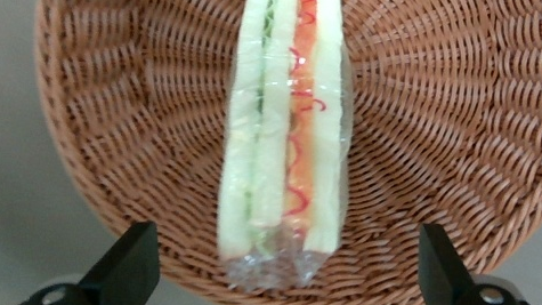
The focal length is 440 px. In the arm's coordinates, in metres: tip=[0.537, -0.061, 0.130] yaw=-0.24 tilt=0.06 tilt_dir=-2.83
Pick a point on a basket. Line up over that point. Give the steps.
Basket: pixel (494, 70)
Spot straight below the gripper: (293, 222)
Gap right in the image ≈ 0.110 m
Gap up in the image ≈ 0.040 m
Image right, in the arm's axes = (cos(yaw), sin(yaw)) = (cos(-0.24), sin(-0.24)) = (0.971, -0.238)
Image up, in the arm's axes = (-sin(yaw), cos(yaw)) = (0.238, 0.971)
Move = gap right * image right + gap up * image up = 0.110 * (0.971, -0.238) + 0.040 * (0.238, 0.971) = (0.116, 0.013) m
New position = tip + move = (0.537, -0.061) + (0.116, 0.013) = (0.653, -0.048) m
Distance to move = sqrt(0.116^2 + 0.013^2) = 0.117 m
Lined up already (within 0.02 m)? 0.117 >= 0.02, so no
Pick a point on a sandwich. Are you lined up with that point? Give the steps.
Sandwich: pixel (285, 139)
Spot straight below the gripper: (293, 222)
Gap right in the image ≈ -0.004 m
Gap up in the image ≈ 0.027 m
Image right, in the arm's axes = (cos(yaw), sin(yaw)) = (cos(-0.24), sin(-0.24)) = (0.971, -0.238)
Image up, in the arm's axes = (-sin(yaw), cos(yaw)) = (0.238, 0.971)
Move = gap right * image right + gap up * image up = -0.004 * (0.971, -0.238) + 0.027 * (0.238, 0.971) = (0.003, 0.027) m
New position = tip + move = (0.537, -0.061) + (0.003, 0.027) = (0.540, -0.034) m
Distance to move = sqrt(0.003^2 + 0.027^2) = 0.027 m
Lined up (within 0.02 m)? 0.027 >= 0.02, so no
